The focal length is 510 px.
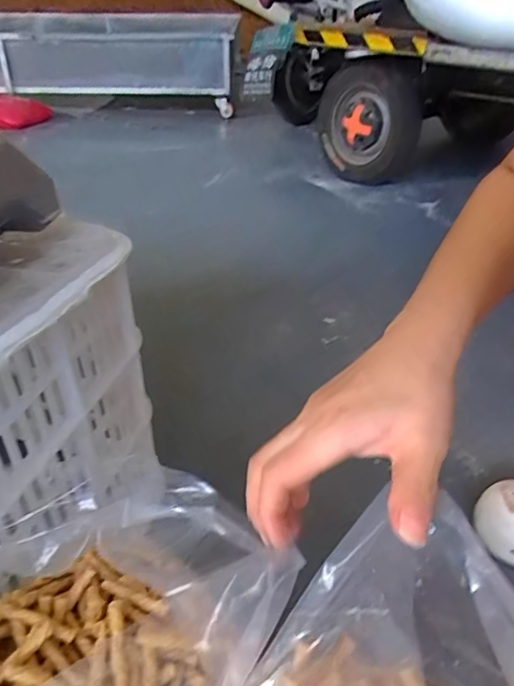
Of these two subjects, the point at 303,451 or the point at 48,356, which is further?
the point at 48,356

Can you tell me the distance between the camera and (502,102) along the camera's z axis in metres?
2.039

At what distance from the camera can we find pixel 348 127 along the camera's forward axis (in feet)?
5.217

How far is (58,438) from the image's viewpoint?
37.3 centimetres

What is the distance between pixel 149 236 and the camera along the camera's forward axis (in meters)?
1.403

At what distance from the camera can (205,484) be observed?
0.316 meters

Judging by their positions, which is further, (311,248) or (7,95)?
(7,95)

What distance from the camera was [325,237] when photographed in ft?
4.238

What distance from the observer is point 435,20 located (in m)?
1.046

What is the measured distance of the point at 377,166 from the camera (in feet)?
5.335

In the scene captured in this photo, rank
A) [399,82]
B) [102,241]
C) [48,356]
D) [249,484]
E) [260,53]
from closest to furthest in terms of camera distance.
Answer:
[249,484] < [48,356] < [102,241] < [399,82] < [260,53]

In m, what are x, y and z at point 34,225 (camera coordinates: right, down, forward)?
(-0.169, -0.089, 0.383)

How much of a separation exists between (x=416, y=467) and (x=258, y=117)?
271.6 cm

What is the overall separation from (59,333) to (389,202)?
1381mm

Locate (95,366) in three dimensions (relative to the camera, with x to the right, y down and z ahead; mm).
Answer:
(-135, 19, 420)

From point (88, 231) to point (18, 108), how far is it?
244.3 cm

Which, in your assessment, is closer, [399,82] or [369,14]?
[399,82]

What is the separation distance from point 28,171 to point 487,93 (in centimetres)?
209.8

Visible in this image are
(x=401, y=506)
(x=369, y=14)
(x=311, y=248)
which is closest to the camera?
(x=401, y=506)

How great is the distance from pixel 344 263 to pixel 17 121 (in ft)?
6.146

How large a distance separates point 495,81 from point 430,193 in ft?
2.513

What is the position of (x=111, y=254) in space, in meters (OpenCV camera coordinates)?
(-0.121, -0.073, 0.419)

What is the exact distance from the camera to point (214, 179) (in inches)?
68.71
